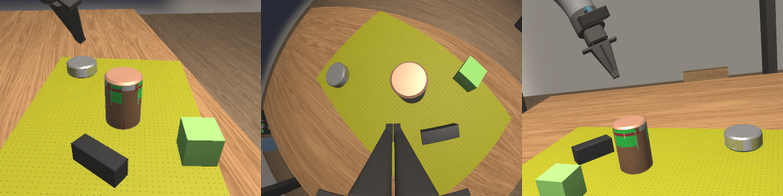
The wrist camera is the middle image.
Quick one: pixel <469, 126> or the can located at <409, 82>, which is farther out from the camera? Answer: pixel <469, 126>
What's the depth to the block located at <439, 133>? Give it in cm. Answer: roughly 25.0 cm
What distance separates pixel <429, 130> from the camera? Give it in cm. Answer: roughly 25.8 cm
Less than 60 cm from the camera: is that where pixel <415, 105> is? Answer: yes
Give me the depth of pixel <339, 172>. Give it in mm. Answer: roughly 335 mm
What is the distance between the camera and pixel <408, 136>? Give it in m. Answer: roughly 0.305 m
